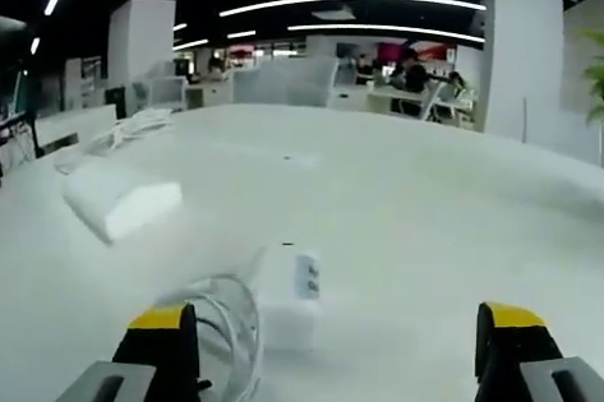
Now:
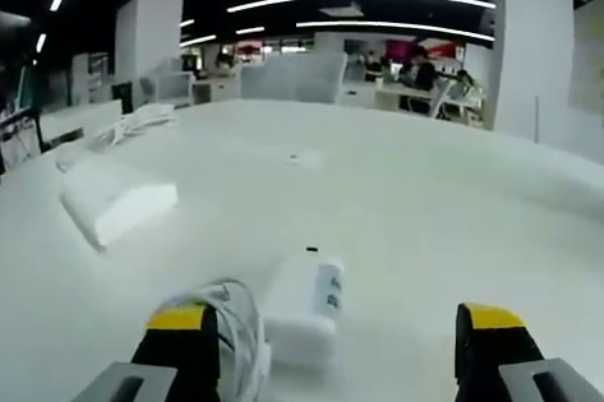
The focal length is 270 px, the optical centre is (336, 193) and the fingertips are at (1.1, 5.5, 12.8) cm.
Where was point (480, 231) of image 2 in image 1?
[466, 227]
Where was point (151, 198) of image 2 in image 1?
[155, 197]
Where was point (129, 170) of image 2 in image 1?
[131, 171]
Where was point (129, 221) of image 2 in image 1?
[136, 218]
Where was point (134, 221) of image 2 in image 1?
[140, 218]
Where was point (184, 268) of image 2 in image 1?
[189, 260]
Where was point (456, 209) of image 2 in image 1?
[442, 206]
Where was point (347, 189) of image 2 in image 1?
[339, 189]
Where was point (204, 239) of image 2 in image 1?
[207, 234]
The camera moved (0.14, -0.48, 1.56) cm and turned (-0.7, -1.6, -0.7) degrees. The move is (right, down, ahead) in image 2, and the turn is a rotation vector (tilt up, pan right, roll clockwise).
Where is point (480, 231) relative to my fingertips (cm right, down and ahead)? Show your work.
Match in image 1: (466, 227)
Lens distortion: too large to triangulate
Depth by eye ≈ 21.5 cm
Right of the camera ≈ 12.8 cm
Down from the camera ≈ 3.4 cm
Offset = (right, down, depth) - fingertips = (12.8, 3.4, 21.5) - (1.1, 5.5, 12.8) = (11.7, -2.1, 8.7) cm
Between the fingers? no
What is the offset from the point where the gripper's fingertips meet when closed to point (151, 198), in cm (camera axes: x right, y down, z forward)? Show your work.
Match in image 1: (155, 197)
Lens distortion: significant, but it mostly cancels in the depth
With the camera's turn undone = (155, 197) rotated by (0.7, 1.6, 0.7) degrees = (166, 192)
Parallax in x = 166 - 151 = 15 px
Pixels from centre = 166 - 336 = -170 px
Depth = (focal length * move right - pixels from centre * move ahead) / parallax = (270 * 0.14 - (-170) * 1.56) / 15 = (37.8 - (-265.2)) / 15 = 303 / 15 = 20.2 cm
Right of the camera ≈ -16.7 cm
Down from the camera ≈ 0.4 cm
Offset = (right, down, depth) - fingertips = (-16.7, 0.4, 20.2) - (1.1, 5.5, 12.8) = (-17.8, -5.1, 7.4) cm
Between the fingers? no
